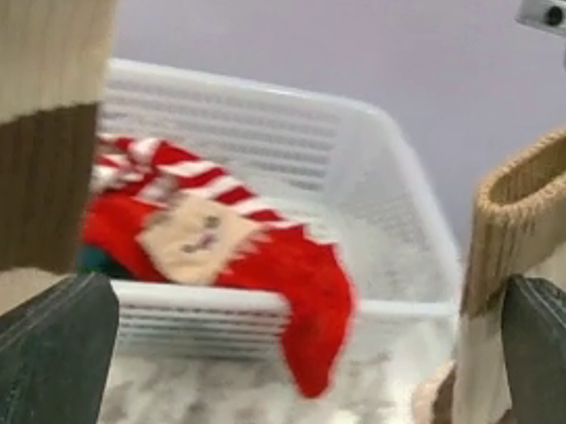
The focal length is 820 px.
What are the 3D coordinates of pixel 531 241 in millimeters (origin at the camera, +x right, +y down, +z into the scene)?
(42, 5, 137)

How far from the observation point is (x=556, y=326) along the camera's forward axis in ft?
0.382

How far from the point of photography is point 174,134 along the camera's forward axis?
0.730 metres

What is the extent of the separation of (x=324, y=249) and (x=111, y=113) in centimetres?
24.5

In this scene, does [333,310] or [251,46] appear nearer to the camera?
[333,310]

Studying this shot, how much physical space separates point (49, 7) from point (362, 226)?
56.9cm

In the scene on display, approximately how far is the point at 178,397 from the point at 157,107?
0.258 meters

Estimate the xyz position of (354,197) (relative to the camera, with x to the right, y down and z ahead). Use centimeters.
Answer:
(6.8, -1.4, 77.4)

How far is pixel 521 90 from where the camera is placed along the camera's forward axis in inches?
28.37

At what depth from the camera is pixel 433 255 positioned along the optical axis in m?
0.639

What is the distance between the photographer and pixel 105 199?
25.27 inches

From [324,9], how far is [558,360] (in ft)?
2.210

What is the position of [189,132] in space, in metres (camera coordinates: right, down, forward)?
(-0.082, -0.071, 0.732)

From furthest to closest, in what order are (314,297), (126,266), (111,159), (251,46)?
(251,46), (111,159), (126,266), (314,297)

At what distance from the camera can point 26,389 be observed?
11.3 centimetres

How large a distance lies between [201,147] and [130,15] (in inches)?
7.53

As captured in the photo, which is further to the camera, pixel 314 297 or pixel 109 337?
pixel 314 297

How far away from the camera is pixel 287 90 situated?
735 mm

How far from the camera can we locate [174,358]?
0.609 meters

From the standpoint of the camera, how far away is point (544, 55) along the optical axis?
69.5 centimetres

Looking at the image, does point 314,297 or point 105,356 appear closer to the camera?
point 105,356

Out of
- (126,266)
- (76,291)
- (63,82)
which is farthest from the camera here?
(126,266)

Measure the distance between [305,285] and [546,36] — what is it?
1.073 ft
